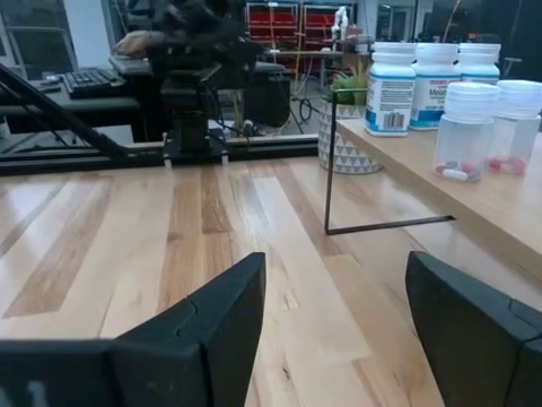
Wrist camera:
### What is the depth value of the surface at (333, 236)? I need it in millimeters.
466

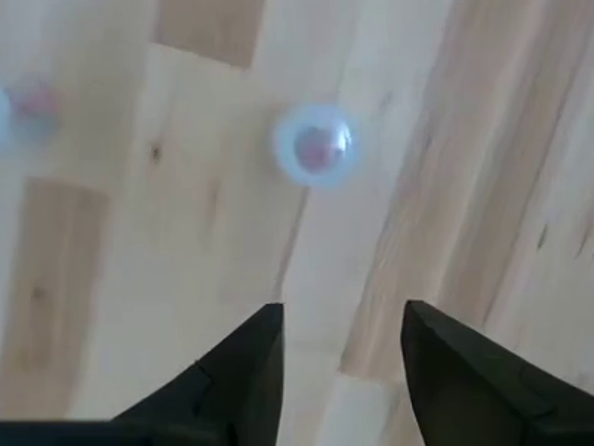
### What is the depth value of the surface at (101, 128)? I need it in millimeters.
230

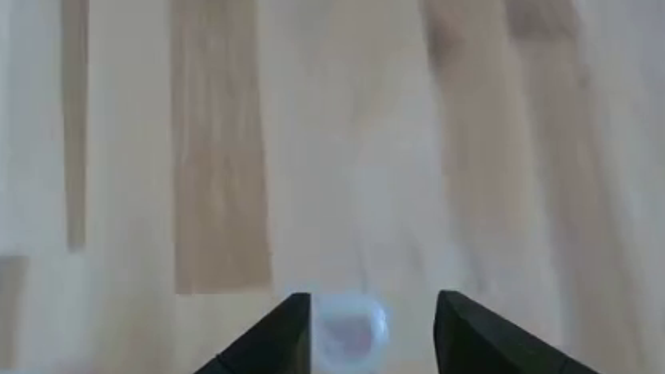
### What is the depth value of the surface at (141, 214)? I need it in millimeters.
250

